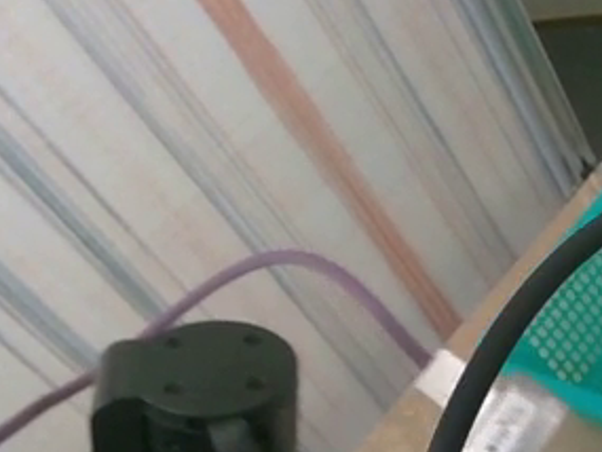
Q1. Does the point at (x=123, y=9) lie beyond 1 m of the camera? Write 1 for yes and 0 for no.
A1. 0

Q2. the depth at the point at (x=560, y=9) (m)?
A2. Roughly 3.091 m

Q3. How far away from the viewer does the point at (x=535, y=102) sit (m)?
A3. Roughly 0.936 m

Q4. Estimate, in the real 3D scene, the distance from the point at (x=535, y=102) to the point at (x=235, y=290). (in m)
A4. Roughly 0.405 m

